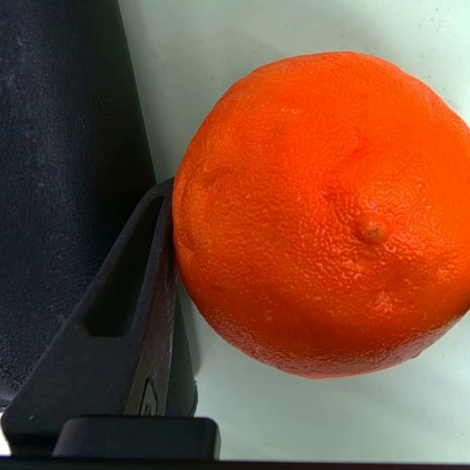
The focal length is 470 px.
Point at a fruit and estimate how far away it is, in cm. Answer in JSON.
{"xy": [336, 191], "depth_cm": 8.0}
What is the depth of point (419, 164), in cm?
8.3
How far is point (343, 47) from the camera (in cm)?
14.3
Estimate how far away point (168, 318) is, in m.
0.10
